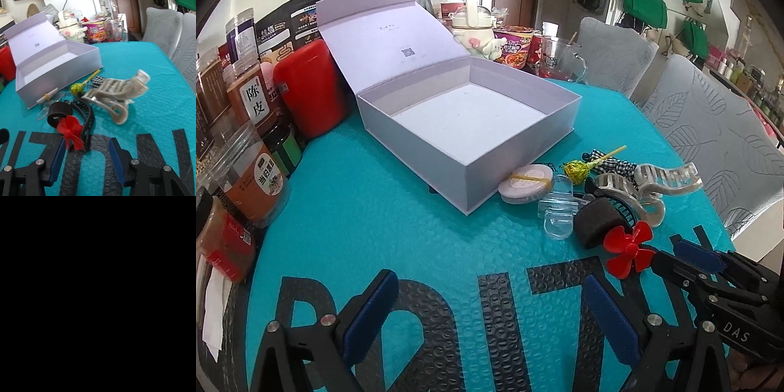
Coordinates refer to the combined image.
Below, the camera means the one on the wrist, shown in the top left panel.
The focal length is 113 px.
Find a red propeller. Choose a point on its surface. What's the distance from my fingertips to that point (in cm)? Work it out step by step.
Where the fingertips would meet: pixel (88, 141), depth ≈ 12.9 cm
Red propeller: pixel (71, 131), depth ≈ 14.7 cm
Ahead = object depth - fingertip depth = 14.7 - 12.9 = 1.8 cm
Right of the fingertips ≈ -2.2 cm
Down from the fingertips ≈ -0.7 cm
Distance = √(ahead² + right² + down²) = √(1.8² + (-2.2)² + (-0.7)²) = 2.9 cm
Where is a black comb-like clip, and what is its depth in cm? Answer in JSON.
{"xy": [88, 117], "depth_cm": 16.7}
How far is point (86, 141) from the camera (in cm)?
15.0
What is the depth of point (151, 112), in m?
0.167
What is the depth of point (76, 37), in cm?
39.1
